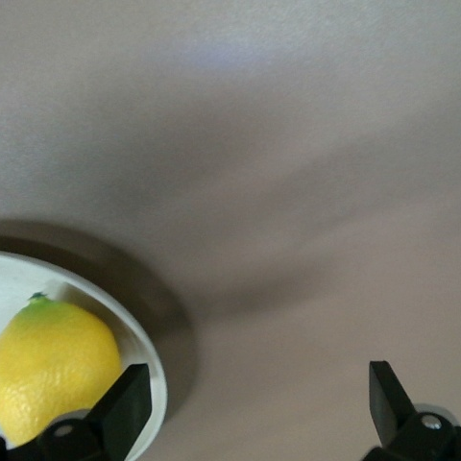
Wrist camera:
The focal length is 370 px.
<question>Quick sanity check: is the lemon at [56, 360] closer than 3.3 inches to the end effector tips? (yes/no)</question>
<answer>No.</answer>
